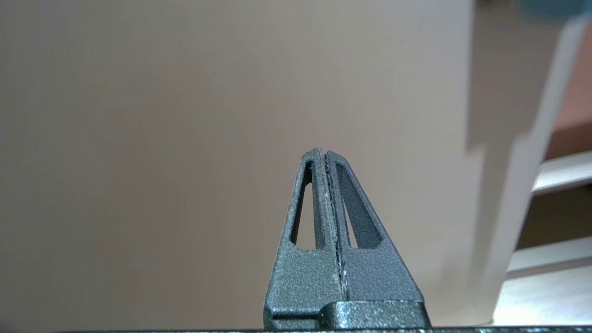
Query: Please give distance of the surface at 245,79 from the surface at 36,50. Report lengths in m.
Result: 0.167 metres
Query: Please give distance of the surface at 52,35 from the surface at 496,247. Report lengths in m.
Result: 0.651 metres
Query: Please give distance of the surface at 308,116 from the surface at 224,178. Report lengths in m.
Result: 0.124 metres
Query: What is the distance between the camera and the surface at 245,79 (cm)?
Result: Maybe 27.4 centimetres.
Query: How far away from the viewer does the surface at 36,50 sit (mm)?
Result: Roughly 239 millimetres.
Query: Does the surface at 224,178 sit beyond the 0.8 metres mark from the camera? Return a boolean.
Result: false
